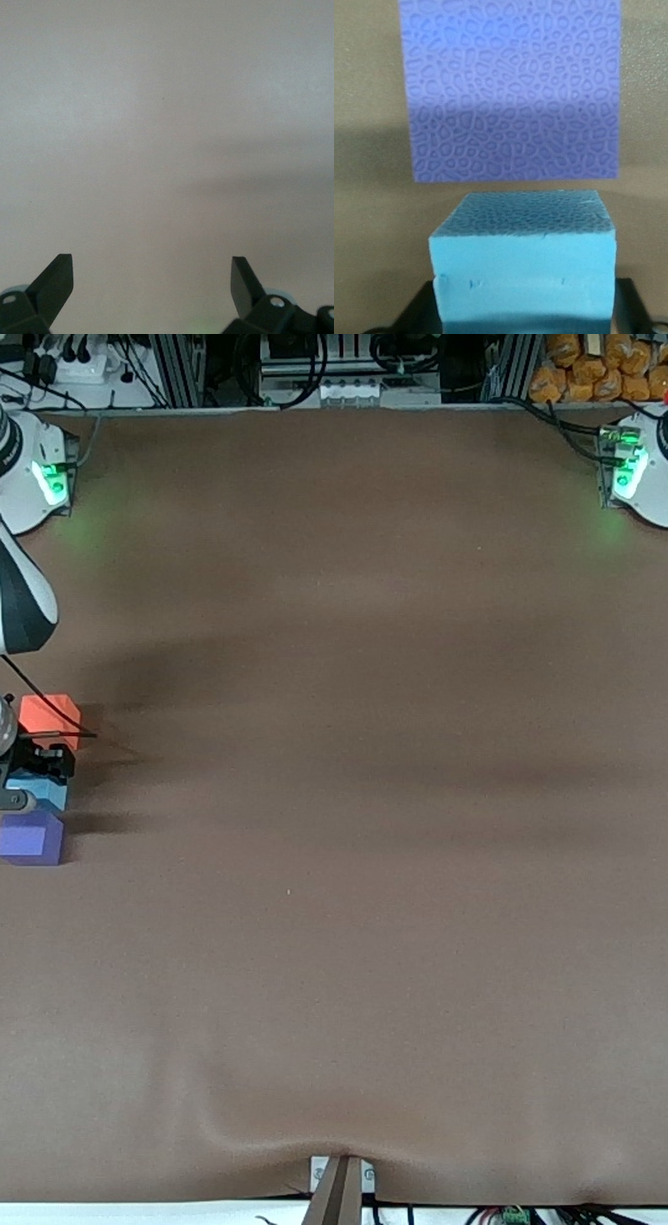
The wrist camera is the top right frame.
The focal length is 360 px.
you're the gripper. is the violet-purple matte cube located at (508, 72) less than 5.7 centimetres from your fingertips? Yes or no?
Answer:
no
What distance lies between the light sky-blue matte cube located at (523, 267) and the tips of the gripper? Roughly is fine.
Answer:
0.06 metres
